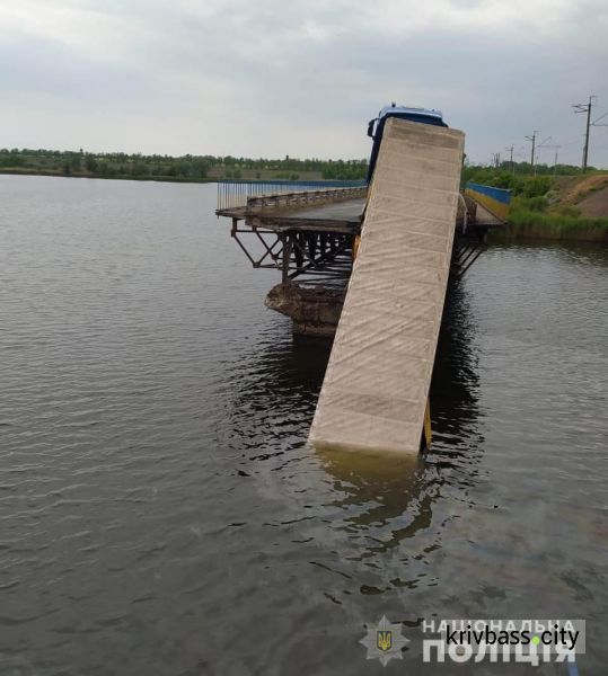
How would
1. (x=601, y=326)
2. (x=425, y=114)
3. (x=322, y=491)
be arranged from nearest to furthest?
1. (x=322, y=491)
2. (x=425, y=114)
3. (x=601, y=326)

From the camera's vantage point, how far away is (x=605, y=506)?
49.8 feet

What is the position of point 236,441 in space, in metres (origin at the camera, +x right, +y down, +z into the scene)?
(-2.03, 3.10, 18.14)

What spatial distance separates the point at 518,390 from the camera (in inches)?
927

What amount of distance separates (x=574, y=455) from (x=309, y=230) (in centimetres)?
1441

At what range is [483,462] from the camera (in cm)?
1734

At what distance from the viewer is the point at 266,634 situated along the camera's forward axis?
10.4m

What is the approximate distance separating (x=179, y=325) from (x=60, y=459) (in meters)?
14.8

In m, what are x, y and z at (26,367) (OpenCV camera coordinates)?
(-10.79, 1.16, 23.50)

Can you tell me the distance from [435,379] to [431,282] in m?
5.79

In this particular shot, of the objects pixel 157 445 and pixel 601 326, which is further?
pixel 601 326

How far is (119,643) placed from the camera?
10.2 meters

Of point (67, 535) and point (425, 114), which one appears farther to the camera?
point (425, 114)

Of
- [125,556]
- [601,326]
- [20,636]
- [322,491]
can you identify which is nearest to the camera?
[20,636]

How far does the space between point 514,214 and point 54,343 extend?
66.9m

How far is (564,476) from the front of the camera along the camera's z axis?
16.7 metres

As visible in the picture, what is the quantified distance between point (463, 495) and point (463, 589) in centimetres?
390

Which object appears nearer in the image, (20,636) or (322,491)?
(20,636)

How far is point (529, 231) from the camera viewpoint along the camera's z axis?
255 ft

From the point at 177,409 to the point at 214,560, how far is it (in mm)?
8490

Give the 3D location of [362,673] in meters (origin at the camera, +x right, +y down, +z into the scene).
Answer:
(0.94, 5.41, 9.73)

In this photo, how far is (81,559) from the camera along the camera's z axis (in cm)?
1230

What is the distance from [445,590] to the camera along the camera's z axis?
11.6m
